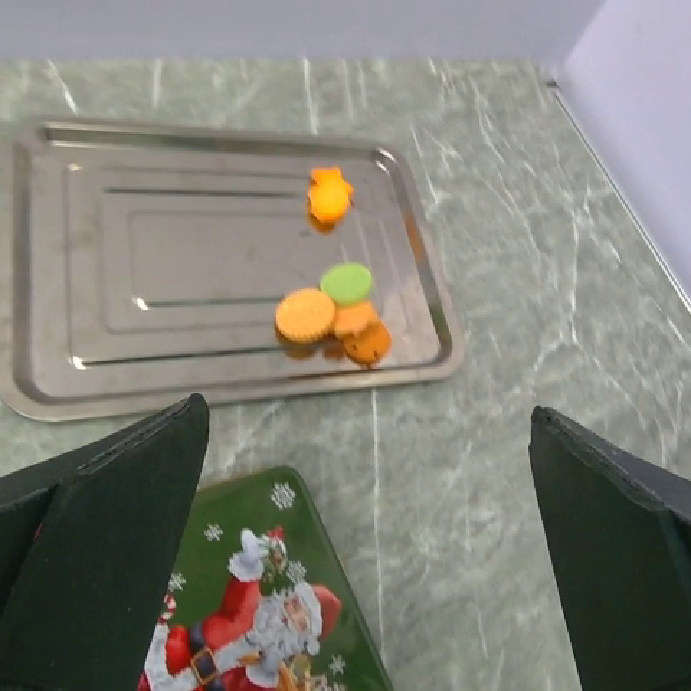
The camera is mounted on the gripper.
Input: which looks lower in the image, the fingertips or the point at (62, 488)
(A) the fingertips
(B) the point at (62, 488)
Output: B
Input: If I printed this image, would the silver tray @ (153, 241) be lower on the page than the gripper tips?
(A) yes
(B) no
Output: B
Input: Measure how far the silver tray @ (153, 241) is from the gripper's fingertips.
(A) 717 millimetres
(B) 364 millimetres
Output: B
